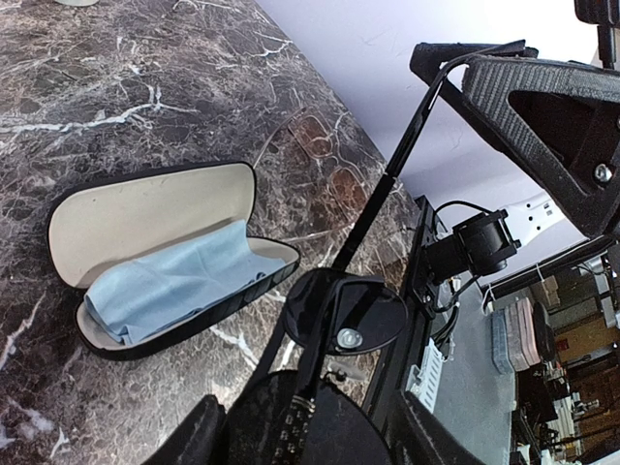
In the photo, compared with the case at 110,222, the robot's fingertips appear lower.
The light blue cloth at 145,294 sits 16.6 centimetres from the camera.
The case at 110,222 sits 16.6 centimetres from the camera.
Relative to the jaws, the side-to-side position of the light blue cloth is 8.8 centimetres left.
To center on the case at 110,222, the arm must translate left.
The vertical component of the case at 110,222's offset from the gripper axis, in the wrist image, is 2.6 centimetres up.
